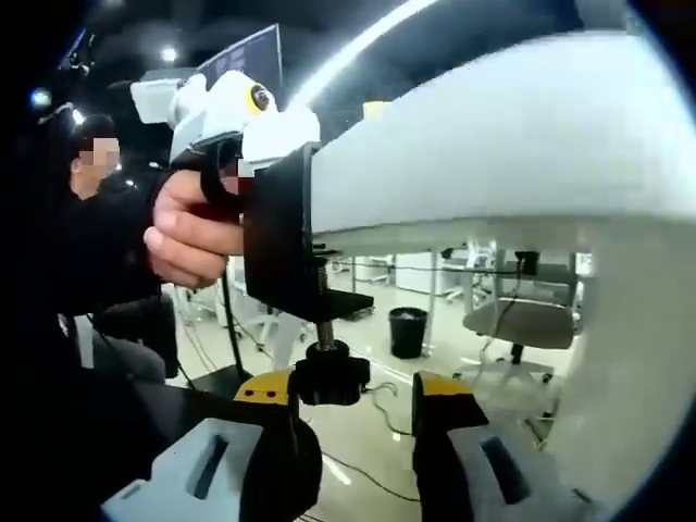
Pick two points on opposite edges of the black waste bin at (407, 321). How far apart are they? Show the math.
Actual size ≈ 20.8 cm
Edge pixels: (390, 332), (424, 332)
Apparent size = 424 - 390 = 34 px
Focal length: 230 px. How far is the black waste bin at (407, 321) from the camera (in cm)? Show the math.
Distance from the camera = focal length * actual size / apparent size = 230 * 20.8 / 34 = 140.7 cm
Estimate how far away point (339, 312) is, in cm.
7.6
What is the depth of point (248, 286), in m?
0.100
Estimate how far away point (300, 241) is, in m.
0.065
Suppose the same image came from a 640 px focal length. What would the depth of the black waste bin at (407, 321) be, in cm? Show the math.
Distance from the camera = focal length * actual size / apparent size = 640 * 20.8 / 34 = 391.5 cm
